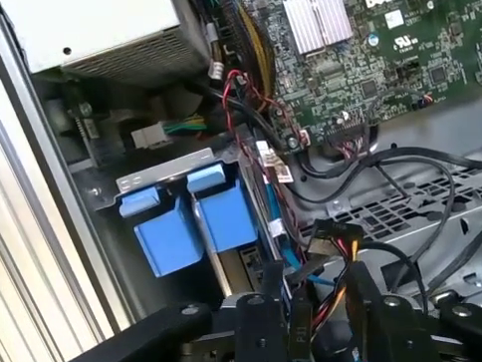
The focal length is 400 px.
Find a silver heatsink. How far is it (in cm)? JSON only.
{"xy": [317, 14], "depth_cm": 29.8}
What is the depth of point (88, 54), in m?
0.157
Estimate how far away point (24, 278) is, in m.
0.335
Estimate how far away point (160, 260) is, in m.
0.178
